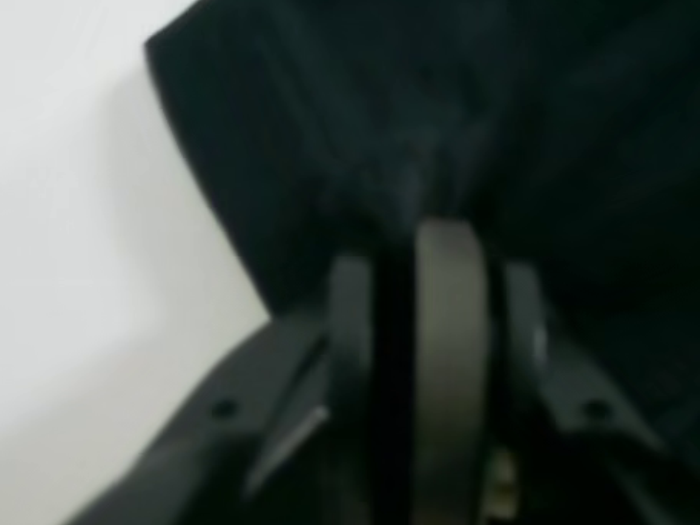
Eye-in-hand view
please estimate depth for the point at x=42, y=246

The camera is 16.2cm from the point at x=42, y=246.

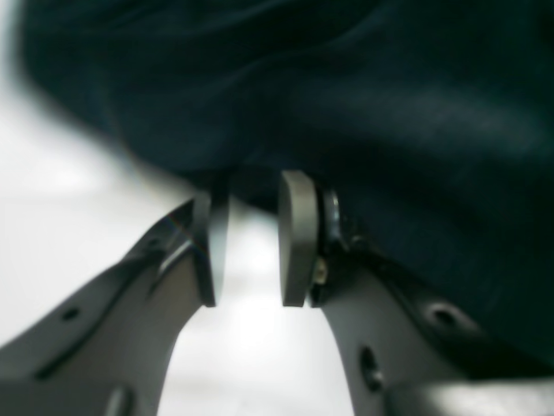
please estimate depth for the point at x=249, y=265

The camera is 14.2cm from the point at x=249, y=265.

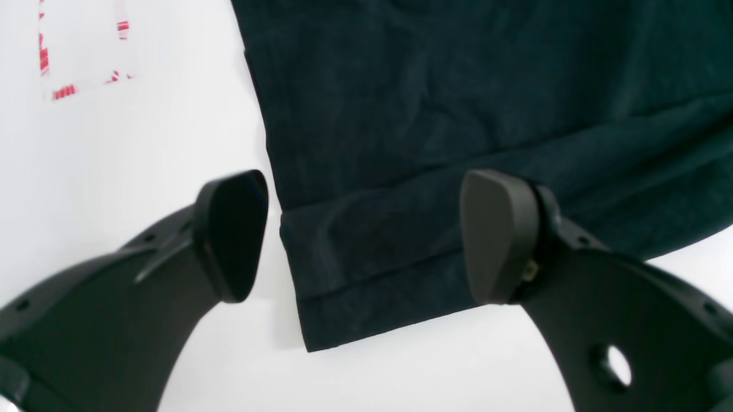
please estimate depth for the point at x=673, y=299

The camera is 5.0cm from the point at x=673, y=299.

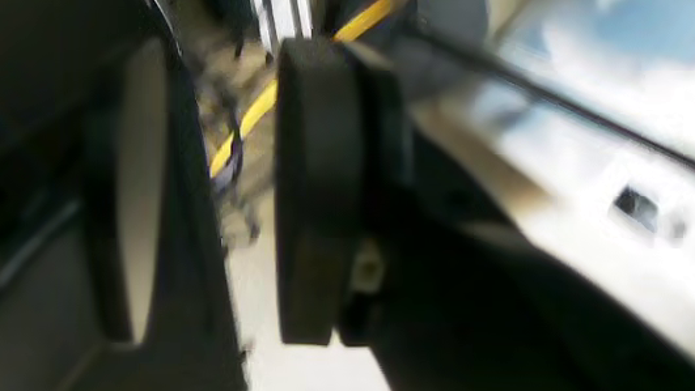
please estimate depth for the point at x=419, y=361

The camera is 8.9cm from the point at x=419, y=361.

